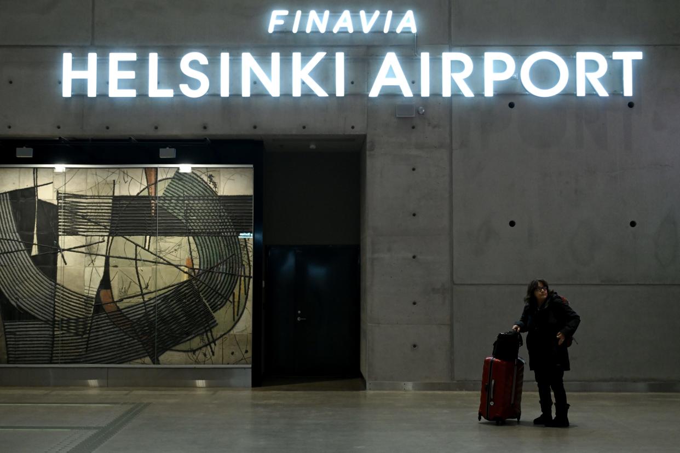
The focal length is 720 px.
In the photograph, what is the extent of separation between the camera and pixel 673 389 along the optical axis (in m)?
9.70

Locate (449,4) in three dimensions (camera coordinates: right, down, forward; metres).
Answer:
(1.52, -3.09, 10.03)

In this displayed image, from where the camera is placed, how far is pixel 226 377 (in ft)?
33.2

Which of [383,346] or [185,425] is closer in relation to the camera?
[185,425]

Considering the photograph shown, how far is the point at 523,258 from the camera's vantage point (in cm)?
981

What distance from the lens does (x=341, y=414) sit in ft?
26.7

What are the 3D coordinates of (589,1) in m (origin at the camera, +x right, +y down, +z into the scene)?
(3.48, -3.13, 10.05)

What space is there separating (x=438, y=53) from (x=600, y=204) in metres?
3.03

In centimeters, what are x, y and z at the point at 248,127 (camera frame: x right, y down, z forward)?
(-126, -136, 993)

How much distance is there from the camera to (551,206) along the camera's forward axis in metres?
9.87

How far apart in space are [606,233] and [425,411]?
3.66 meters

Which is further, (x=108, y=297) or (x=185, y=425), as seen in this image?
(x=108, y=297)

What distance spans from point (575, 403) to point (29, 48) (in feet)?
28.2

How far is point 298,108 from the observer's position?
9.93m

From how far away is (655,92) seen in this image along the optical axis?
1001cm

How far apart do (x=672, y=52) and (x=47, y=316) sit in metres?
9.47

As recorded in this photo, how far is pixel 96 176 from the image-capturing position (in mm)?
10297

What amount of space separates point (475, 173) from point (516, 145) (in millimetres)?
685

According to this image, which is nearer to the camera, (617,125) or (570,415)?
(570,415)

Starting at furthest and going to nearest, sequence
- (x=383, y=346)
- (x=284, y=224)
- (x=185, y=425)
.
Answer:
1. (x=284, y=224)
2. (x=383, y=346)
3. (x=185, y=425)

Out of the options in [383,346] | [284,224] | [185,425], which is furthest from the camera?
[284,224]

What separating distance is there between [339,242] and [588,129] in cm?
436

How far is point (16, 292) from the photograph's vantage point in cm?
1023
